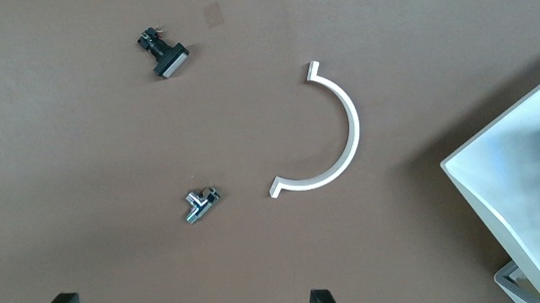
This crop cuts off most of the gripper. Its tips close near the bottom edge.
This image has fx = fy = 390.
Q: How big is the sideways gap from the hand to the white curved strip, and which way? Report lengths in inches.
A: Right: 3.7 inches
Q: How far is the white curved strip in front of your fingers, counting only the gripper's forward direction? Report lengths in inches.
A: 14.8 inches
